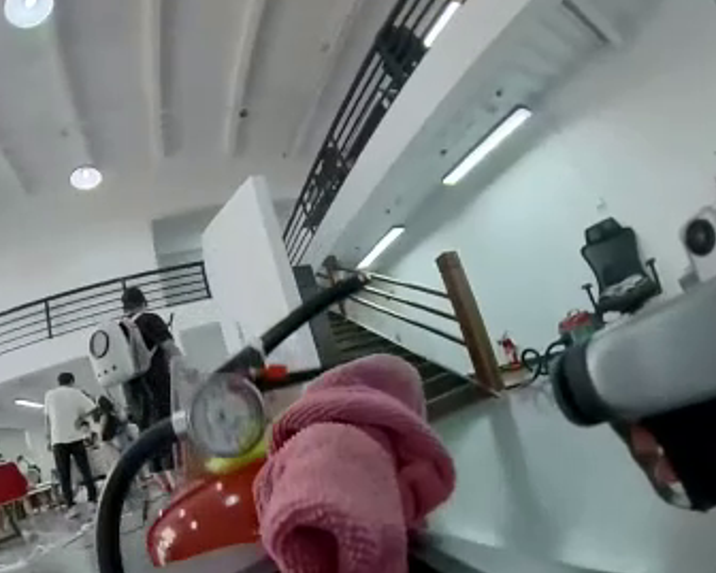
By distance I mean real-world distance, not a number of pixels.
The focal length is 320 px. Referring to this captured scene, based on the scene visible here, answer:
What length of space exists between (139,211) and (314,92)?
4.207 meters

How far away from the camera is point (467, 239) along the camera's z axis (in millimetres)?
4271

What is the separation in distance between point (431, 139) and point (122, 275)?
5735mm

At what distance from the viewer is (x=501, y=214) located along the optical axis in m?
3.770

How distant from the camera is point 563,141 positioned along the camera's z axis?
2.984 metres

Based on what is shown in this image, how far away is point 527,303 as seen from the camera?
3.562 meters

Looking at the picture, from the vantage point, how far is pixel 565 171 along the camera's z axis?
301.6cm

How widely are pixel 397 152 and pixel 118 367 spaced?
9.861 feet

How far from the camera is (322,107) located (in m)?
6.831

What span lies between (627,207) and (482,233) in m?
1.750

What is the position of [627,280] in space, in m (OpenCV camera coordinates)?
(2.215, -0.188, 2.284)

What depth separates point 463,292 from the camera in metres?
2.730

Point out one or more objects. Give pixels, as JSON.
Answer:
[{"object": "extinguisher", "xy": [188, 510]}, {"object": "cloth", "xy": [354, 482]}]

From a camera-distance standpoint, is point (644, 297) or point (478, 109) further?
point (478, 109)

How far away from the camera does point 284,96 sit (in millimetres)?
6308

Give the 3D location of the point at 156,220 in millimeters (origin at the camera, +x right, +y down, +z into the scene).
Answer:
(-4067, -1542, 6201)

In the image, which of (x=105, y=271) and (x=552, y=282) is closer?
(x=552, y=282)
